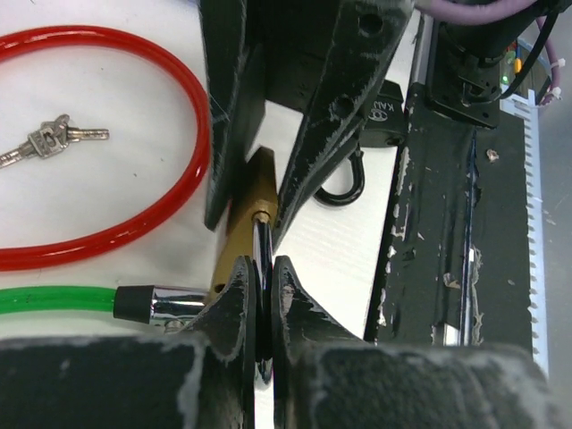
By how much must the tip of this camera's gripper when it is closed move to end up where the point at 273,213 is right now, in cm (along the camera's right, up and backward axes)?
(0.2, 2.0, -1.8)

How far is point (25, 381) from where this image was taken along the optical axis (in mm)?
32

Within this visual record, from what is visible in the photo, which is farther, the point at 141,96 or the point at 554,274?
the point at 554,274

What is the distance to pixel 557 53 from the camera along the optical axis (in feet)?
1.421

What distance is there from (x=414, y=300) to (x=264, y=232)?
15.5 centimetres

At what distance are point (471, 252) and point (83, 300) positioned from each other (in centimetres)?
26.0

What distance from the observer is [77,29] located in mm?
269

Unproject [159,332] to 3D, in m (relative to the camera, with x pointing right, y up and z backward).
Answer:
(-0.070, -0.066, -0.211)

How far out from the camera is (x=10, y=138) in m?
0.234

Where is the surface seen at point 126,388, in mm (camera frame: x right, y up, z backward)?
(-13, -15, -32)

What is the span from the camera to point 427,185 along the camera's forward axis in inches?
12.10

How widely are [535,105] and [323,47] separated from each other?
0.324 meters

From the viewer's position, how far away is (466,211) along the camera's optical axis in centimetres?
30.6

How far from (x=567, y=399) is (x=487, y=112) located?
0.233m

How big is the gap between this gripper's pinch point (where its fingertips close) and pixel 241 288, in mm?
43

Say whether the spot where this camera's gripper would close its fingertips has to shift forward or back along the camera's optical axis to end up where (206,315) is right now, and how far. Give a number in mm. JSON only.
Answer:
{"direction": "back", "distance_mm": 59}

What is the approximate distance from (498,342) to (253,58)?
0.242 m

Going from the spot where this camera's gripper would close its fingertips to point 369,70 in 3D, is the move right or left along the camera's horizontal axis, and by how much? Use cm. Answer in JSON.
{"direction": "right", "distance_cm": 3.6}

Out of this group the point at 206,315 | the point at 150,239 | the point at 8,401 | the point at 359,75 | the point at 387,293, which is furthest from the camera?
the point at 387,293

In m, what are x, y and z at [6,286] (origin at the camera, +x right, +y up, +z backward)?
(-0.151, -0.039, -0.201)

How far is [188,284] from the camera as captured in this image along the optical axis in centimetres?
22.8

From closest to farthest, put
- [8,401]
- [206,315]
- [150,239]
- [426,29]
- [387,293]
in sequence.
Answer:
[8,401] → [206,315] → [150,239] → [387,293] → [426,29]

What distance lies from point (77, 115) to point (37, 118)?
24mm

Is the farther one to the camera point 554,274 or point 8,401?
point 554,274

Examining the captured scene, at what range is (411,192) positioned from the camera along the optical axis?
300mm

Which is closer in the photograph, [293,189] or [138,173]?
[293,189]

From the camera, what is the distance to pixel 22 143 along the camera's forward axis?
0.231 meters
